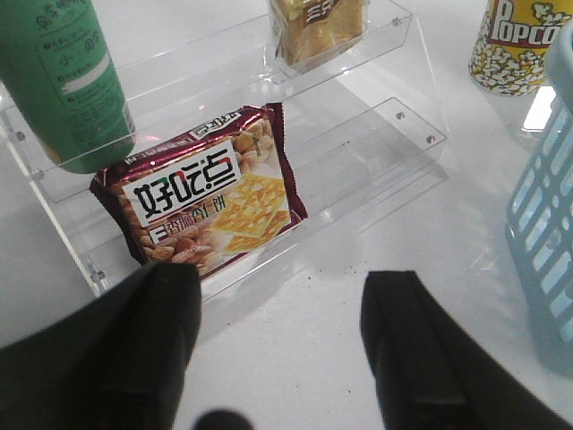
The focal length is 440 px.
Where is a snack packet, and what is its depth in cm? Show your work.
Location: (203, 197)
Edge pixels: (124, 236), (287, 162)
Size in pixels = sqrt((287 - 124)**2 + (236 - 162)**2) = 179 px
Actual size ~ 13.6 cm
Distance from the camera = focal length * actual size / size in pixels = 440 * 13.6 / 179 = 33.4 cm
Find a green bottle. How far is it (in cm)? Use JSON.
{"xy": [58, 75], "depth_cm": 25.7}
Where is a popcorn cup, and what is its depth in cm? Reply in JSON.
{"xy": [517, 31], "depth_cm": 46.7}
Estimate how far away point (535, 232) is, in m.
0.354
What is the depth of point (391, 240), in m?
0.408
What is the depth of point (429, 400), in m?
0.071
